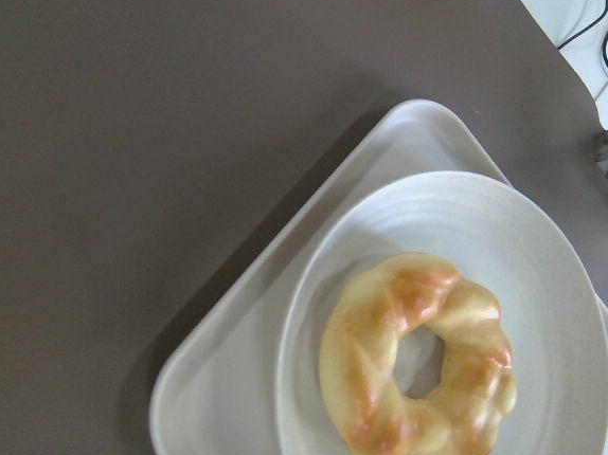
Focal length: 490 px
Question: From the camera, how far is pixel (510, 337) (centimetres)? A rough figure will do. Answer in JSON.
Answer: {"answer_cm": 27}

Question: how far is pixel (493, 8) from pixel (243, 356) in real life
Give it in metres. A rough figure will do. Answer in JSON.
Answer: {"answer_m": 0.25}

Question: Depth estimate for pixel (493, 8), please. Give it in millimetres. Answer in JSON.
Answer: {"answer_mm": 295}

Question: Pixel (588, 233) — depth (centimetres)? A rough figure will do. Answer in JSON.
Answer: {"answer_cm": 31}

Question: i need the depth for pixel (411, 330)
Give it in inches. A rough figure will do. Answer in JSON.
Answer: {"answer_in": 9}

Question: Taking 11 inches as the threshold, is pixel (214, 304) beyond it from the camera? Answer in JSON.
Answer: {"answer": false}

